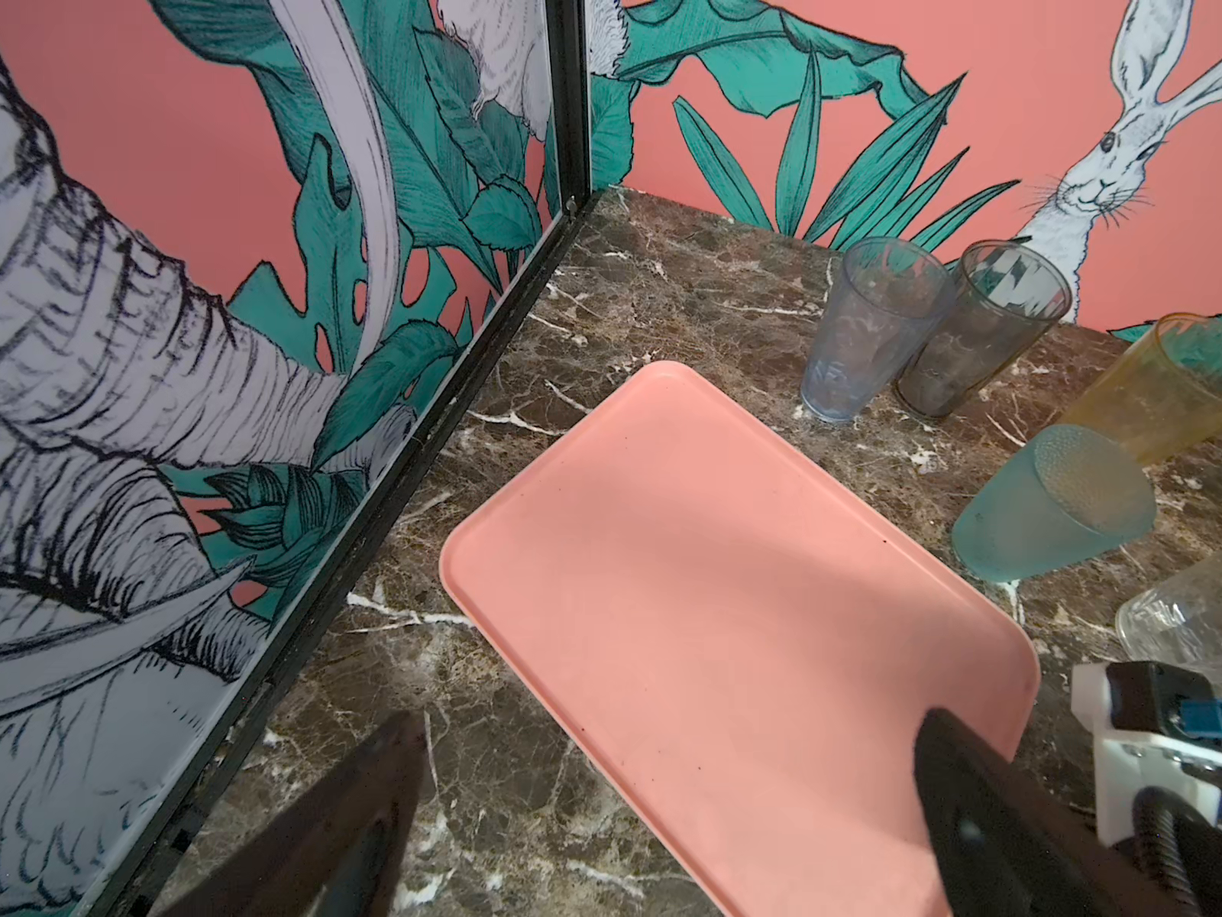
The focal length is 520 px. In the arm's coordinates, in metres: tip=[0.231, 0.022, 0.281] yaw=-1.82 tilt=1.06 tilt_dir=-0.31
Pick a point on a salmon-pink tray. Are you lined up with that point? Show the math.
Salmon-pink tray: pixel (738, 635)
Spot straight below the gripper: (612, 790)
Error right in the picture: about 0.087 m
Error up in the picture: about 0.088 m
Picture right, in the arm's axes = (cos(yaw), sin(yaw)) = (cos(-1.82), sin(-1.82)) = (-0.247, -0.969)
Picture up, in the arm's axes = (-sin(yaw), cos(yaw)) = (0.969, -0.247)
Move = error right * picture right + error up * picture up = 0.087 * (-0.247, -0.969) + 0.088 * (0.969, -0.247) = (0.064, -0.106) m
New position = tip + move = (0.231, 0.022) + (0.064, -0.106) = (0.295, -0.084) m
Length of the move = sqrt(0.064^2 + (-0.106)^2) = 0.124 m
Lined up (within 0.02 m)? 0.124 >= 0.02, so no
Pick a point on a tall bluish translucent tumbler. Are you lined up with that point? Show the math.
Tall bluish translucent tumbler: pixel (1064, 504)
Spot straight below the gripper: (612, 790)
Error right in the picture: about 0.274 m
Error up in the picture: about 0.137 m
Picture right, in the arm's axes = (cos(yaw), sin(yaw)) = (cos(-1.82), sin(-1.82)) = (-0.247, -0.969)
Picture up, in the arm's axes = (-sin(yaw), cos(yaw)) = (0.969, -0.247)
Move = error right * picture right + error up * picture up = 0.274 * (-0.247, -0.969) + 0.137 * (0.969, -0.247) = (0.065, -0.299) m
New position = tip + move = (0.231, 0.022) + (0.065, -0.299) = (0.296, -0.277) m
Length of the move = sqrt(0.065^2 + (-0.299)^2) = 0.306 m
Lined up (within 0.02 m)? 0.306 >= 0.02, so no
